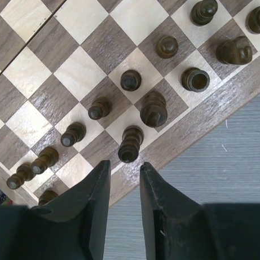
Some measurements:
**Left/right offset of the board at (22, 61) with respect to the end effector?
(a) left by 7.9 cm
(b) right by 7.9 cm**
a

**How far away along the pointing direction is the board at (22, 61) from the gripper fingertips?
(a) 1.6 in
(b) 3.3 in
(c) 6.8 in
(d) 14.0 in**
b

